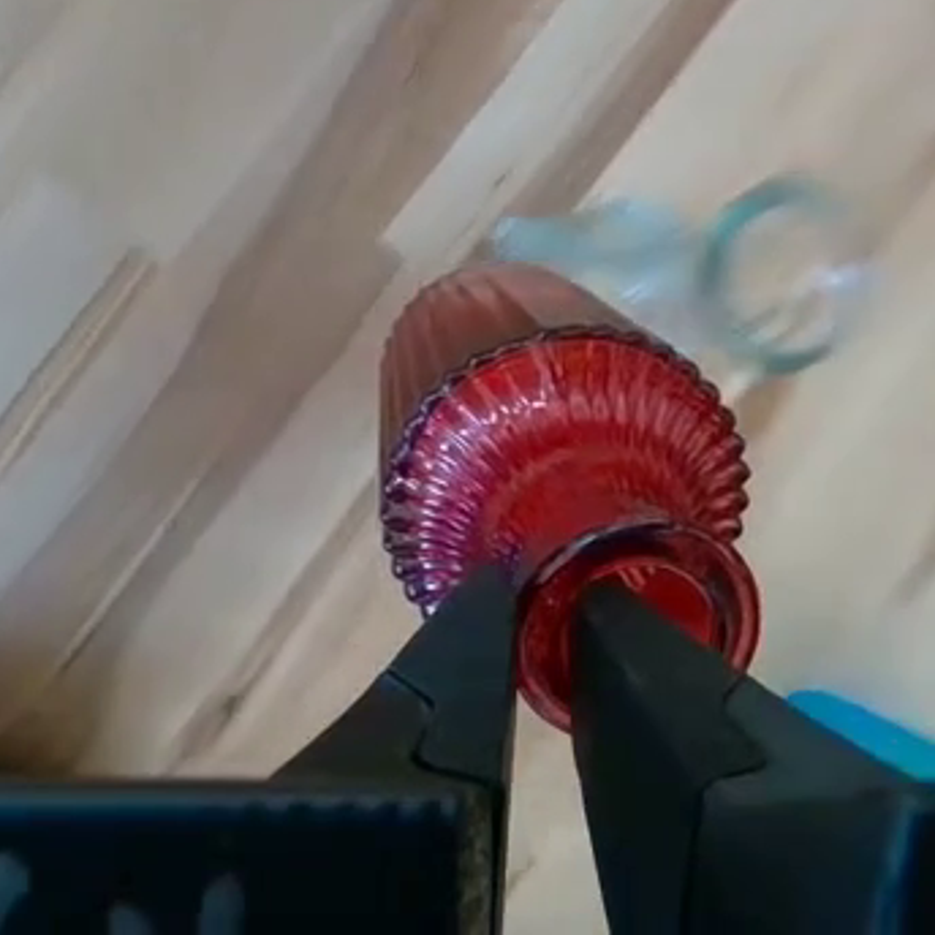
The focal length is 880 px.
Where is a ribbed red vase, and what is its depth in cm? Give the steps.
Position in the image: (561, 444)
Endpoints: (380, 508), (746, 477)
Size in the image = √((746 − 380)² + (508 − 477)²) = 367 px
Real size ≈ 5.3 cm
Depth = focal length × real size ÷ size in the image = 880 × 5.3 ÷ 367 = 12.7 cm
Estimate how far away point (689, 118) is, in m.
0.294
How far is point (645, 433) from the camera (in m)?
0.122
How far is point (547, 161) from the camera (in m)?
0.285
